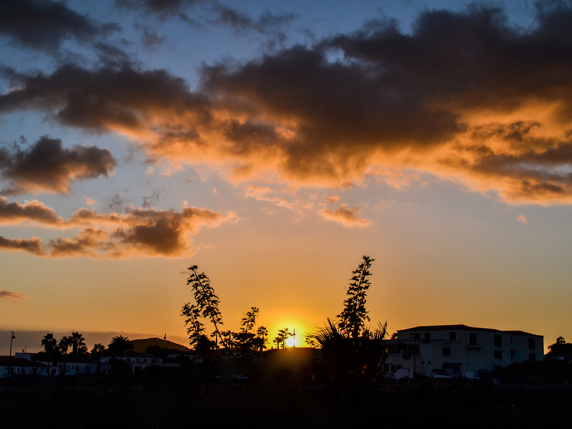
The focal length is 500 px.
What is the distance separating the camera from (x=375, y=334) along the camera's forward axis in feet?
40.5

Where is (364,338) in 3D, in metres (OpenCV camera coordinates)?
(1.91, 3.00, 12.14)

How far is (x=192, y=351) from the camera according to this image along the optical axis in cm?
1204

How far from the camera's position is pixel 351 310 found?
1176 cm

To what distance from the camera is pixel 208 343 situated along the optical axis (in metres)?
12.0

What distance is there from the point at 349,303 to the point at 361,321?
20.7 inches

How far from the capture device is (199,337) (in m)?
11.7

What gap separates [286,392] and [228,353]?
5.85ft

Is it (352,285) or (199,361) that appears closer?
(352,285)

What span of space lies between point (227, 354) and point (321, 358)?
8.02 ft

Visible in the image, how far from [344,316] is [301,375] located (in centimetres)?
302

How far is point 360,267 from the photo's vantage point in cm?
1183

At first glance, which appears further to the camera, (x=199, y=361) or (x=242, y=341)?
(x=199, y=361)

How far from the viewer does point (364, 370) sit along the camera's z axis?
12.1 m

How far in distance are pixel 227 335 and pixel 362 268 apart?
11.9ft

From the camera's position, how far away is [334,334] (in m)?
12.1

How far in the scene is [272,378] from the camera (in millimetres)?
13247

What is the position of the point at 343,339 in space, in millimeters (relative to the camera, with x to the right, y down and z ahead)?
(1385, 3004, 12011)

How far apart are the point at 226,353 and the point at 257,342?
32.8 inches

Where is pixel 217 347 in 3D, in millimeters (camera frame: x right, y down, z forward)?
(-1664, 3229, 12151)
